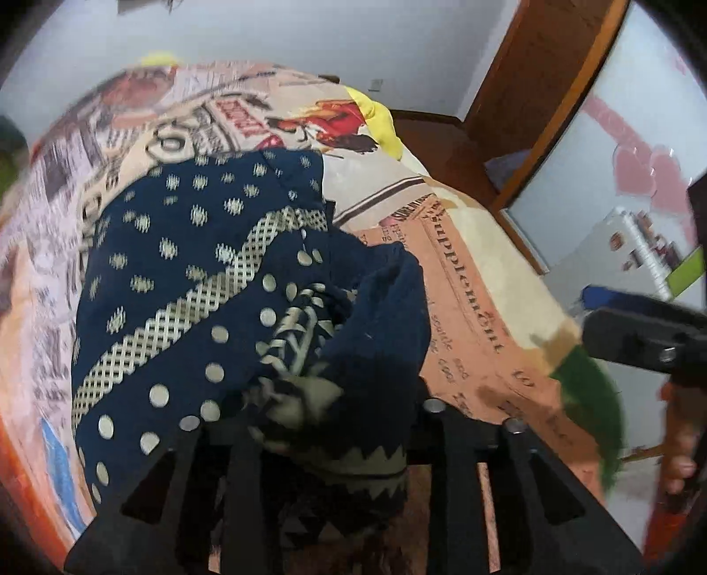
**which is nearer, the spot at pixel <191, 432> or the spot at pixel <420, 63>**
The spot at pixel <191, 432>

**What's the as-the-crow-flies distance from the spot at pixel <191, 432> to the spot at pixel <298, 116>? I need it in meters.**
0.42 m

**i need the depth for the spot at pixel <448, 206>
I need it in meters.**
0.28 m

